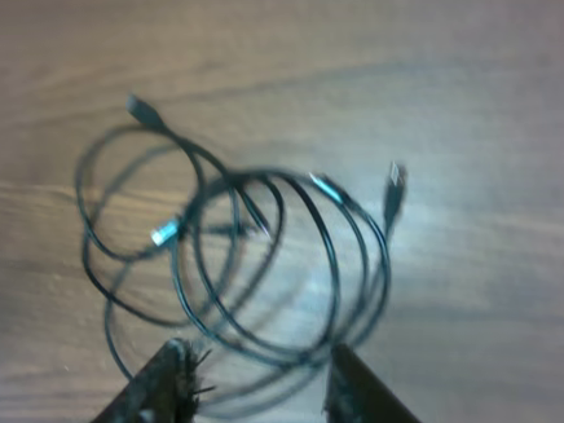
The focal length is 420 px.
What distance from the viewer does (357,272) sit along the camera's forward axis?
0.324 metres

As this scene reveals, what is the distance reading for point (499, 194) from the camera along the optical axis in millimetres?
312

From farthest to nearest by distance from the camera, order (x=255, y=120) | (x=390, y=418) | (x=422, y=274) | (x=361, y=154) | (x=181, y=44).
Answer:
1. (x=181, y=44)
2. (x=255, y=120)
3. (x=361, y=154)
4. (x=422, y=274)
5. (x=390, y=418)

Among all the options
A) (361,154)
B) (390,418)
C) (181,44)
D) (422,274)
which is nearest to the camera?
(390,418)

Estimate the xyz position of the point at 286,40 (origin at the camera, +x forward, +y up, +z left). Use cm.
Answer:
(36.3, 14.8, -0.4)

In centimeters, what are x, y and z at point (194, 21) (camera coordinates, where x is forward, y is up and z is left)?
(38.4, 17.6, 8.1)

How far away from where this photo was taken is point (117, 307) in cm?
35.9

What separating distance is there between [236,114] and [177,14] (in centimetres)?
11.9

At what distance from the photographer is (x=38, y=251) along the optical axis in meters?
0.383

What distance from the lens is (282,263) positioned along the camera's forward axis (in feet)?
1.103

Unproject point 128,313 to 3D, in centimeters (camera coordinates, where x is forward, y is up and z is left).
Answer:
(35.6, -8.8, 13.2)

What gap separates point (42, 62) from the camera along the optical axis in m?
0.413

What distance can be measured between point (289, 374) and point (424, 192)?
0.174m

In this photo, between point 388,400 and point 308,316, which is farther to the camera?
point 308,316

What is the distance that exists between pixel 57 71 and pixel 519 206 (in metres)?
0.430

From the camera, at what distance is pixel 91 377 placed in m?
0.355

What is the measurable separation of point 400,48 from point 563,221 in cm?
17.8

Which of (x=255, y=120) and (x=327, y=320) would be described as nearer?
(x=327, y=320)

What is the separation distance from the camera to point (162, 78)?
1.254 ft

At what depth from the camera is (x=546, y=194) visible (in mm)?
306

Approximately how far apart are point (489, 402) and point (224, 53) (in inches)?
13.61

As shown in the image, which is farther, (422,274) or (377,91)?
(377,91)

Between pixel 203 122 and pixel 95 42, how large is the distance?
149 mm
